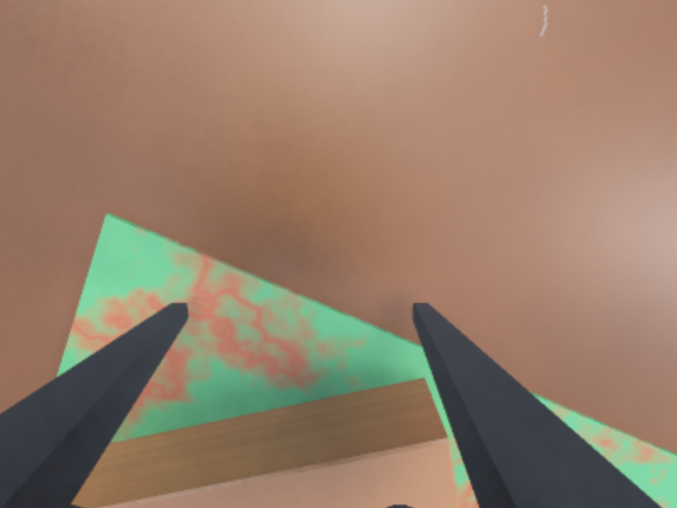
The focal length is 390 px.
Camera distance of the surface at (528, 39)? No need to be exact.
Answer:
5 inches.
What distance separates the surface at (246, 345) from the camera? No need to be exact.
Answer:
6 inches.
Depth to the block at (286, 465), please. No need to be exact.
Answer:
5 inches.
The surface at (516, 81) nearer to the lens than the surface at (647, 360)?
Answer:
Yep.
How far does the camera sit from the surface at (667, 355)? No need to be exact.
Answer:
6 inches.
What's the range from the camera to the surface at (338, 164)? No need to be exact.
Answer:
5 inches.
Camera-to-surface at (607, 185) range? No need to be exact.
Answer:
5 inches.
